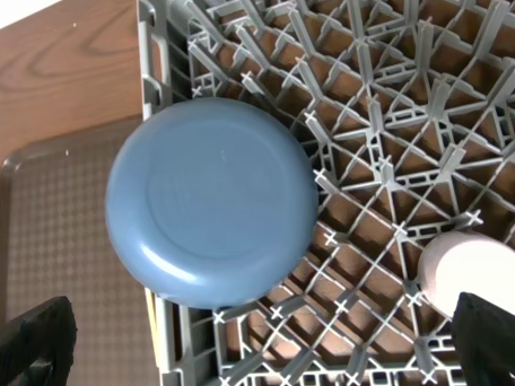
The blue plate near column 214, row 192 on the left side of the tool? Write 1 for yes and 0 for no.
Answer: 1
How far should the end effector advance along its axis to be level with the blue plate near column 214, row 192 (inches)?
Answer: It's 8.1 in.
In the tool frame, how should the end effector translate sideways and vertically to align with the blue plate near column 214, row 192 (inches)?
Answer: Go 1.8 in left and 2.2 in down.
